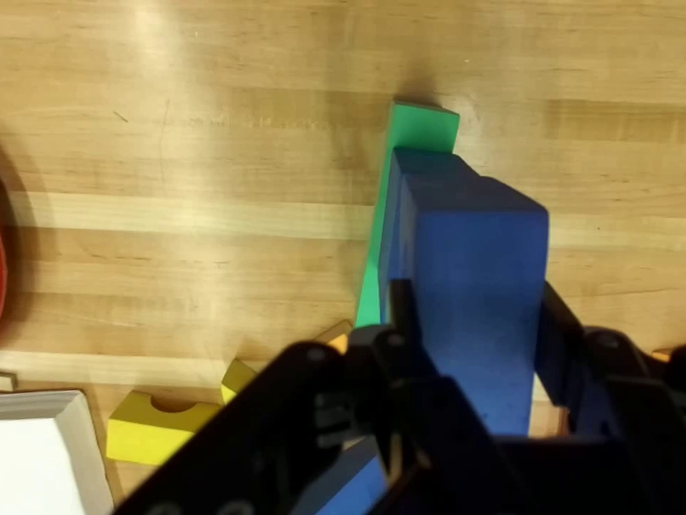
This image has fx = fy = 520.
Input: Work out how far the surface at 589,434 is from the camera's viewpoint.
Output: Around 10.9 cm.
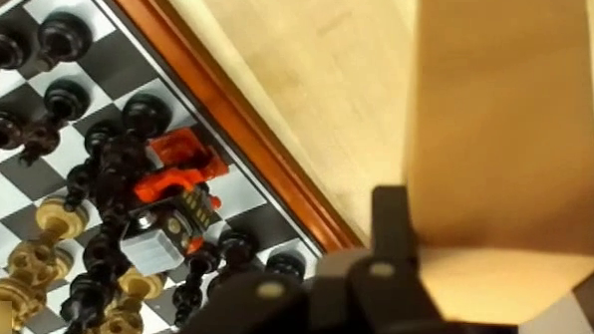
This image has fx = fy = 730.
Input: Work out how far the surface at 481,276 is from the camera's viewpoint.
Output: Around 15.2 cm.
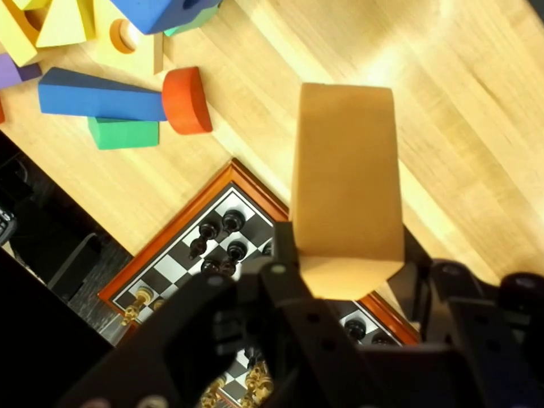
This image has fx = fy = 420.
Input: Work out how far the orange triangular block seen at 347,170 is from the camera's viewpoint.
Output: Around 15.8 cm.
